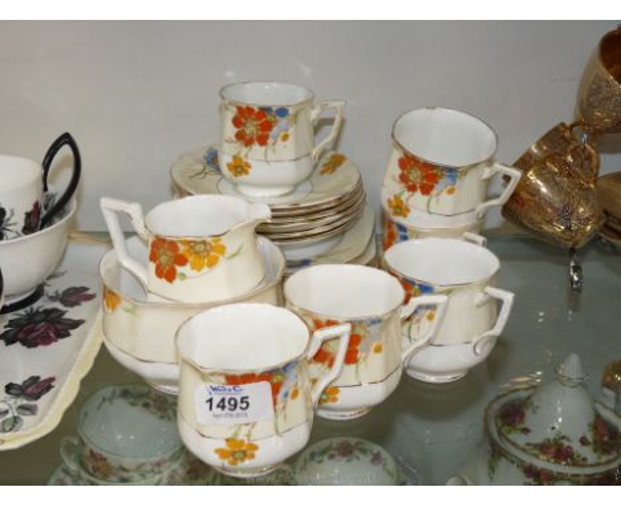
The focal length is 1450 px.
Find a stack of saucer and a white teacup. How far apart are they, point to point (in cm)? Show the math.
Stack of saucer: pixel (300, 210), depth ≈ 95.1 cm
White teacup: pixel (250, 385), depth ≈ 77.8 cm
Offset in the image plane ≈ 10.2 cm
Depth offset = 95.1 - 77.8 = 17.3 cm
Distance = sqrt(offset in the image plane^2 + depth offset^2) = sqrt(10.2^2 + 17.3^2) = 20.1 cm
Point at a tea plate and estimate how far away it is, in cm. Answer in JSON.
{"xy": [301, 198], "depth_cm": 96.2}
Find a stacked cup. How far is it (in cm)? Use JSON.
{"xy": [441, 175], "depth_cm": 94.2}
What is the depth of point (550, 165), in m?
0.988
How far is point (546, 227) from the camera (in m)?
0.988
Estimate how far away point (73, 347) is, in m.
0.937
